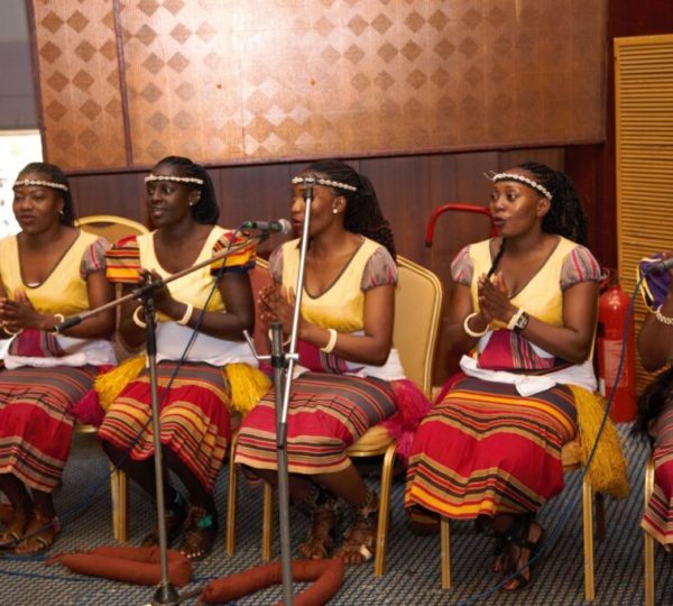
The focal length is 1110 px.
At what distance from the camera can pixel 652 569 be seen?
10.7ft

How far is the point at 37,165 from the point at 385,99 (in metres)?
1.73

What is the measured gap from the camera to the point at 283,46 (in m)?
5.20

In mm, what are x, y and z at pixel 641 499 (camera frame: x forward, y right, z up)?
(4277, 1173, -758)

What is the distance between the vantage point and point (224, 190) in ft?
18.0

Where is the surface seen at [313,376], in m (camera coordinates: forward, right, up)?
(3.98, -0.08, -0.26)

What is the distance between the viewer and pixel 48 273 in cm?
430

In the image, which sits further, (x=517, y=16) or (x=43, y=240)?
(x=517, y=16)

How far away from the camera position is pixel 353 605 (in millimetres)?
3486

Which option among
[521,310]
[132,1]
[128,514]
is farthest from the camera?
[132,1]

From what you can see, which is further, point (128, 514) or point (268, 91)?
point (268, 91)

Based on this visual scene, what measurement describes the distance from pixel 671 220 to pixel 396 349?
1759mm

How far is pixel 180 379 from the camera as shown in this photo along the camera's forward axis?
4.00 m

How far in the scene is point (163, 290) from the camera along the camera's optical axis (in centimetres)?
379

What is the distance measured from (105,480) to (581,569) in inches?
85.6

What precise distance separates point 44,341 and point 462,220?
7.23ft

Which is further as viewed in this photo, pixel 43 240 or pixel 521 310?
pixel 43 240

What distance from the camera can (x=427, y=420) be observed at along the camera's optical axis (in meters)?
3.59

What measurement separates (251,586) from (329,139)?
7.87ft

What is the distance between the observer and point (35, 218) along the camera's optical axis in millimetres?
4277

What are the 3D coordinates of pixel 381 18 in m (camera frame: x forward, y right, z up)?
(5.21, 0.21, 1.33)

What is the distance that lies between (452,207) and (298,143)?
830 mm

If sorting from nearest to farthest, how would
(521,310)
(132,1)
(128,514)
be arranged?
(521,310) < (128,514) < (132,1)
